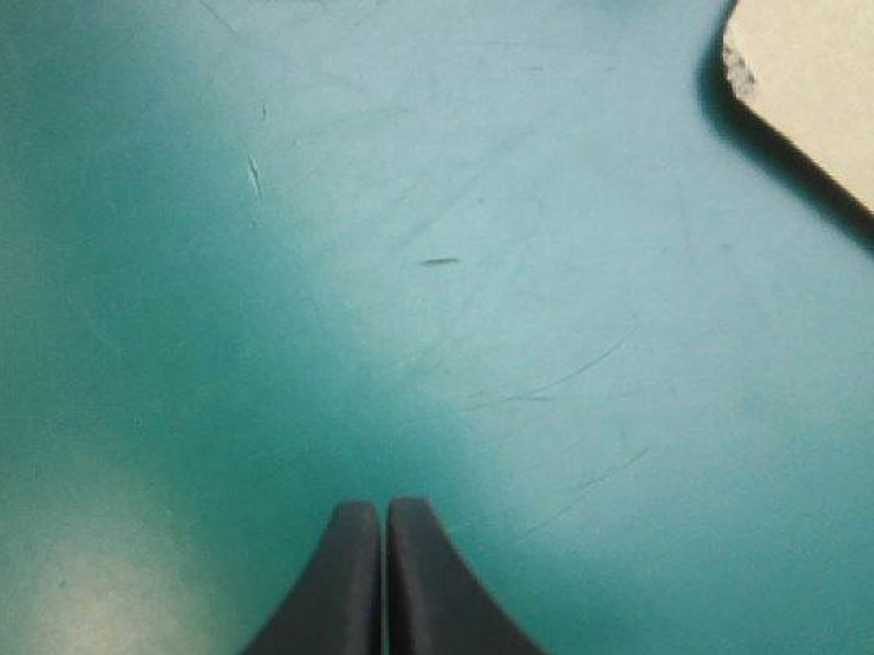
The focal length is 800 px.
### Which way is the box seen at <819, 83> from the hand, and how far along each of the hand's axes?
10.5 cm right / 6.3 cm up / 10.0 cm forward

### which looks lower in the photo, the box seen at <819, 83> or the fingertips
the fingertips

